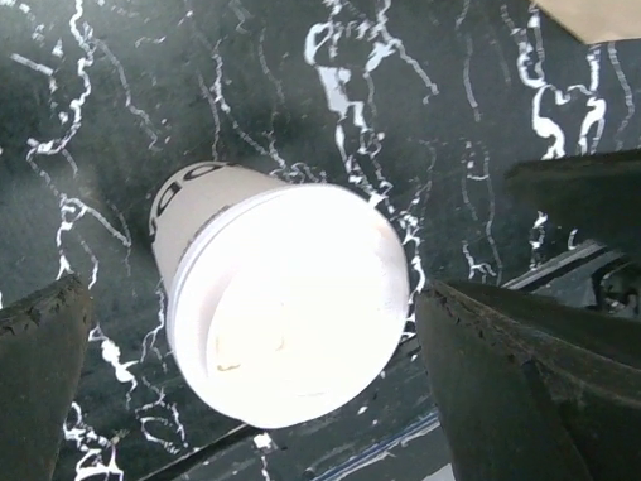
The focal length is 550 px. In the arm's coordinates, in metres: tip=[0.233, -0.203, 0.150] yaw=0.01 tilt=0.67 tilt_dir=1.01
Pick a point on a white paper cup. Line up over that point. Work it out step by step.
White paper cup: pixel (279, 254)
Spot straight below the gripper: (225, 258)
Gap right in the image ≈ 0.017 m
Gap up in the image ≈ 0.000 m
Image right, in the arm's axes = (cos(yaw), sin(yaw)) = (cos(0.01), sin(0.01)) = (1.000, 0.010)
Image up, in the arm's axes = (-sin(yaw), cos(yaw)) = (-0.010, 1.000)
Move = gap right * image right + gap up * image up = 0.017 * (1.000, 0.010) + 0.000 * (-0.010, 1.000) = (0.017, 0.000) m
New position = tip + move = (0.233, -0.203) + (0.017, 0.000) = (0.250, -0.203) m
Distance to move = sqrt(0.017^2 + 0.000^2) = 0.017 m
Already lined up (within 0.02 m)? 0.017 < 0.02, so yes
